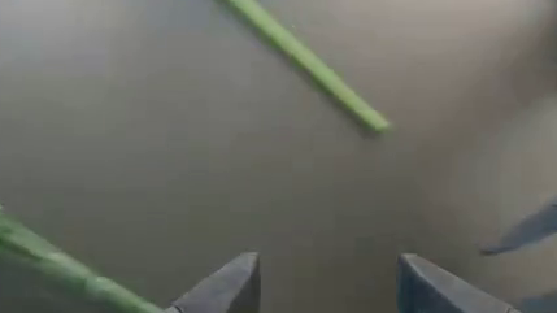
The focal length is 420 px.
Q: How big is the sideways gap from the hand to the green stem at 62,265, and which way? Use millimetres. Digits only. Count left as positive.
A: 89
